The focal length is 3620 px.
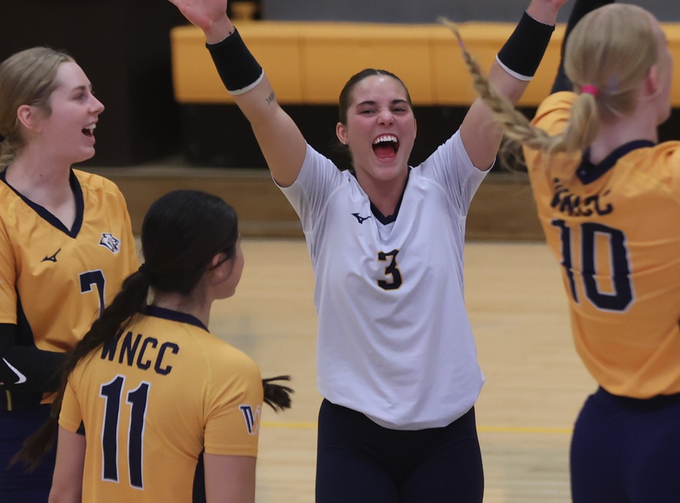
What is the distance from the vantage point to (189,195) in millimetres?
6735

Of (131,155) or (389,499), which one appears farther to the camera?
(131,155)

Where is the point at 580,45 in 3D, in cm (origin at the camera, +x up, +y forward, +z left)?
(36, 628, -42)

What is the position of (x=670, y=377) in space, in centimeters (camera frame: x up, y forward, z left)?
(-22, 631, -58)

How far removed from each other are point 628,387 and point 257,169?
639 inches

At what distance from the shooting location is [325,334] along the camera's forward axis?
26.9ft

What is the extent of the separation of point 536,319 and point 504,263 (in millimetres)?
2421

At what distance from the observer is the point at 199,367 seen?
6.53 metres

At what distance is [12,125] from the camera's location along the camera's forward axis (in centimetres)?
815

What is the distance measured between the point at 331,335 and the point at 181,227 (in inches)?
63.1

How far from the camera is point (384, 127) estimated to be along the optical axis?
26.8 feet

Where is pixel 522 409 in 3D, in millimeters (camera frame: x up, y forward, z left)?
(-689, 15725, -792)

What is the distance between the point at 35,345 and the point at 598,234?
204 cm

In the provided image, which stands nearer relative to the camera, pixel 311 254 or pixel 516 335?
pixel 311 254

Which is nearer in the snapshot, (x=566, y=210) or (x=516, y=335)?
(x=566, y=210)

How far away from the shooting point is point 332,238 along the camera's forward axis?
8.22m

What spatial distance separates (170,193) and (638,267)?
3.06 ft

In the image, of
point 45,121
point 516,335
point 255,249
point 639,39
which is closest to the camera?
point 639,39

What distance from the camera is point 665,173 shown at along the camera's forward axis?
617cm

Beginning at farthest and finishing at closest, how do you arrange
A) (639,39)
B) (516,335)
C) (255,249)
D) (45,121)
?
1. (255,249)
2. (516,335)
3. (45,121)
4. (639,39)

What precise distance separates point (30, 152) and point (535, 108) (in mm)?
14995

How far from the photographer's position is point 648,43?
6.21 m

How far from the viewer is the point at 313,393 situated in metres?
16.4
